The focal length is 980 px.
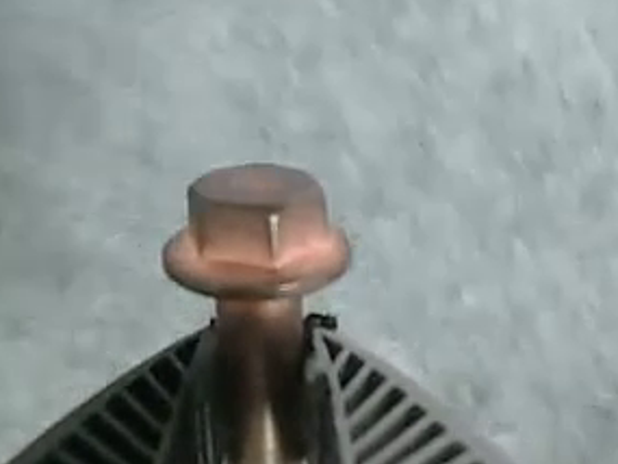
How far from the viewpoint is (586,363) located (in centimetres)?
23.4

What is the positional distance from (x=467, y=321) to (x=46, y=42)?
12.1cm

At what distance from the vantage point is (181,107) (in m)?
0.235

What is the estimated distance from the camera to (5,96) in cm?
23.1

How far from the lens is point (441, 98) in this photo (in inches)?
9.50

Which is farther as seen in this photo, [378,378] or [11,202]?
[11,202]

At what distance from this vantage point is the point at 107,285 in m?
0.226

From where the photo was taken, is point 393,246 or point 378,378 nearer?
point 378,378

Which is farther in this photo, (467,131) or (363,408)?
(467,131)

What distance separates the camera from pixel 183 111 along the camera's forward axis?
0.770 ft

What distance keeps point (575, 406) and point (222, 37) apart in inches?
4.80

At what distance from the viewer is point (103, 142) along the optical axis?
23.2 cm

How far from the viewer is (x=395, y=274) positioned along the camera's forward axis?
0.764ft

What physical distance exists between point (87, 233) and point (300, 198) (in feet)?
0.389

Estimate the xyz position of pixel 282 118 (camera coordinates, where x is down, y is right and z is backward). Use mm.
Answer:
(-28, -6, -237)

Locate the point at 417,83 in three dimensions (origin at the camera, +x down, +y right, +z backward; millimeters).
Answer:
(-37, 27, -241)

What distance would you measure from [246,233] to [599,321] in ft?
0.463
